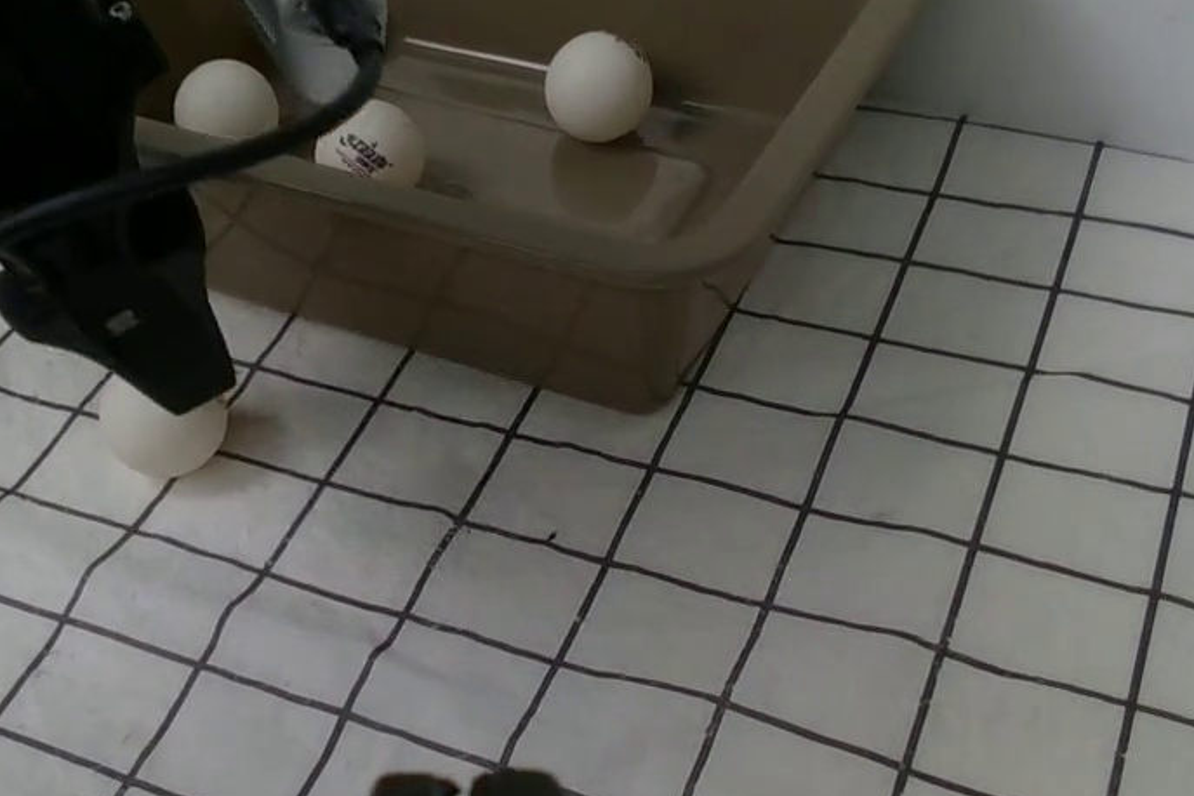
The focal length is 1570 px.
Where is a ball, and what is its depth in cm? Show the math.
Location: (595, 75)
Edges: (598, 32), (598, 141)
Size in pixels = 141 − 32 = 109 px
True size ≈ 4.1 cm
Distance = focal length × true size ÷ size in pixels = 1570 × 4.1 ÷ 109 = 59.1 cm
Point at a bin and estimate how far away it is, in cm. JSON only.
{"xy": [557, 266], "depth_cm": 44.1}
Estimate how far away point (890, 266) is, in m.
0.55
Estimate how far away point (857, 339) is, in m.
0.53
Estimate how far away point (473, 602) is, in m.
0.47
